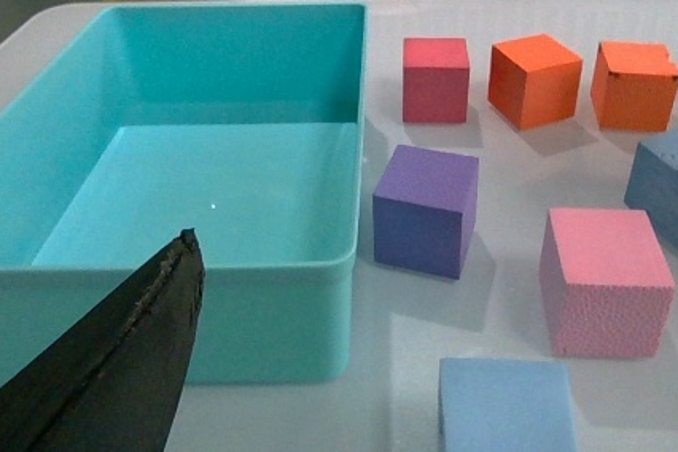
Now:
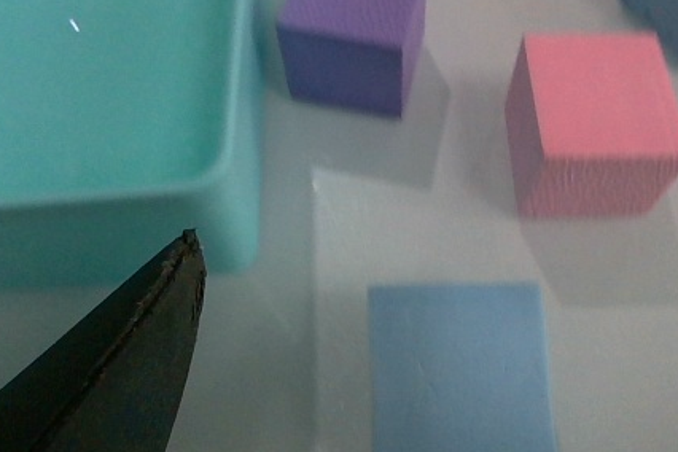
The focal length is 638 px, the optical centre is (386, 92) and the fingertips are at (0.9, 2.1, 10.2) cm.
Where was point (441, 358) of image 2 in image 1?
[494, 406]
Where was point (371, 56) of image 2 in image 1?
[440, 220]
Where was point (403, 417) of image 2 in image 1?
[467, 443]
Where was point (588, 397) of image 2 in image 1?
out of view
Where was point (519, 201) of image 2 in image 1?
[552, 340]
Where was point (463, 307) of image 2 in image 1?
[510, 374]
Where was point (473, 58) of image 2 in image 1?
[513, 240]
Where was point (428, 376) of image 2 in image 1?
[485, 417]
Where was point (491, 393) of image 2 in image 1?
[531, 430]
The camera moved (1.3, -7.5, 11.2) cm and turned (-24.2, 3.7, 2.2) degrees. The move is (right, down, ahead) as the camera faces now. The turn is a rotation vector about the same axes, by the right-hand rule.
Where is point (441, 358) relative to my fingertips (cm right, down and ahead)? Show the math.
Match in image 1: (494, 406)
Lens distortion: small
Corrected for the turn = (494, 406) rotated by (24.2, -3.7, -2.2) degrees = (449, 110)
Parallax in y = 110 - 358 = -248 px
Pixels from centre = 110 - 92 = 18 px
Depth = (focal length * move down - pixels from centre * move ahead) / parallax = (638 * (-7.5) - 18 * 11.2) / (-248) = (-4785 - 201.6) / (-248) = -4986.6 / (-248) = 20.1 cm
Right of the camera = (x - centre x) * depth / focal length = (441 - 386) * 20.1 / 638 = 1.7 cm
Down from the camera = (y - centre y) * depth / focal length = (358 - 92) * 20.1 / 638 = 8.4 cm
Offset = (right, down, depth) - fingertips = (1.7, 8.4, 20.1) - (0.9, 2.1, 10.2) = (0.8, 6.3, 9.9) cm
Would closing now pinch that exact spot? no
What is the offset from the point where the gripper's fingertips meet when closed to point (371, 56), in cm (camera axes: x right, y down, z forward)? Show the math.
Match in image 1: (440, 220)
Lens distortion: small
Corrected for the turn = (440, 220) rotated by (24.2, -3.7, -2.2) degrees = (398, -55)
Parallax in y = -55 - 56 = -111 px
Pixels from centre = -55 - 92 = -147 px
Depth = (focal length * move down - pixels from centre * move ahead) / parallax = (638 * (-7.5) - (-147) * 11.2) / (-111) = (-4785 - (-1646.4)) / (-111) = -3138.6 / (-111) = 28.3 cm
Right of the camera = (x - centre x) * depth / focal length = (371 - 386) * 28.3 / 638 = -0.7 cm
Down from the camera = (y - centre y) * depth / focal length = (56 - 92) * 28.3 / 638 = -1.6 cm
Offset = (right, down, depth) - fingertips = (-0.7, -1.6, 28.3) - (0.9, 2.1, 10.2) = (-1.6, -3.7, 18.1) cm
Would closing now pinch that exact spot? no
